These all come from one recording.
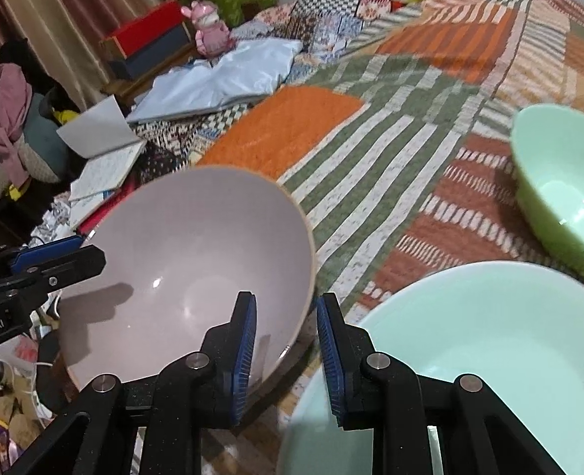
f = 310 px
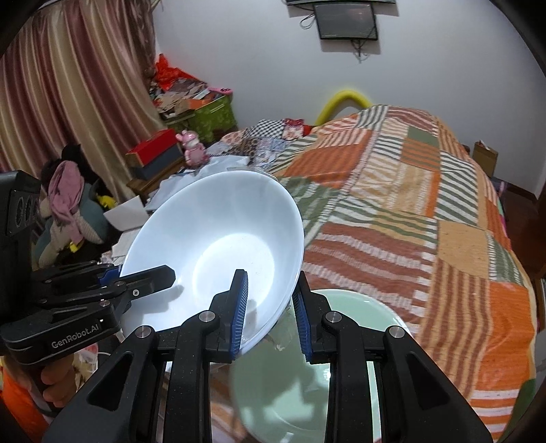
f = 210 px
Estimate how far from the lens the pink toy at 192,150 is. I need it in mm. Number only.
994

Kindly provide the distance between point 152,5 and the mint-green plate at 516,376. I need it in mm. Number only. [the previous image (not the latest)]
1840

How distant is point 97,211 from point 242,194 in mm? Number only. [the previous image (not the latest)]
538

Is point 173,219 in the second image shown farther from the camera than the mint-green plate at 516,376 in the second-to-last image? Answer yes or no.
Yes.

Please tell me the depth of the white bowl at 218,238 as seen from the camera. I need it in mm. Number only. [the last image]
174

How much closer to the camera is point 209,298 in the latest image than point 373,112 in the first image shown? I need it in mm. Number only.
121

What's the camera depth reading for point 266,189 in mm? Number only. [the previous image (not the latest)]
148

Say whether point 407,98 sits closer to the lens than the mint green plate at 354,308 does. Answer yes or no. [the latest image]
No.

